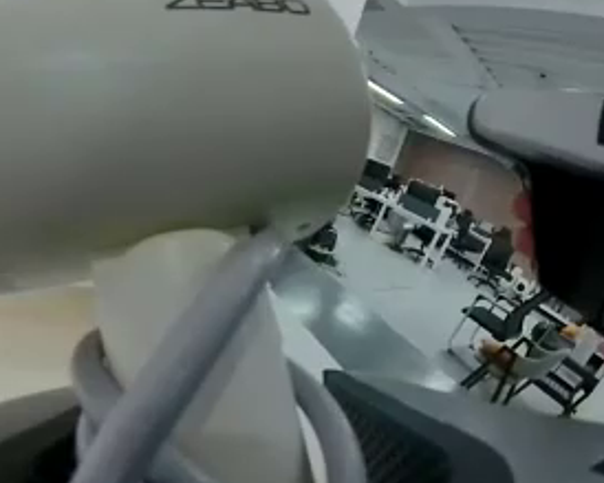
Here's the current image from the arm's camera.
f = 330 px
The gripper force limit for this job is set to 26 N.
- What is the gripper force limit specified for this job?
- The gripper force limit is 26 N.
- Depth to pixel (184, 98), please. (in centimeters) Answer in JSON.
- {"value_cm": 5.7}
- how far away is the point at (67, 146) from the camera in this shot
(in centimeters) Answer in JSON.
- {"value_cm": 4.8}
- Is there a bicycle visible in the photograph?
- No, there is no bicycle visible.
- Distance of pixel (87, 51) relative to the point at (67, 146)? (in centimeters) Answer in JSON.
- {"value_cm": 1.9}
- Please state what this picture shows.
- The picture shows a close view of pale robotic equipment with a thick grey cable, with an office-like room of desks and chairs in the background.
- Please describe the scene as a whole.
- A large, pale, rounded piece of equipment and a looping grey cable fill the left side of the foreground, with dark and grey parts along the right and lower edges. Beyond them is a tilted view of a bright indoor workspace with white desks, dark chairs, a pale floor and ceiling lights.
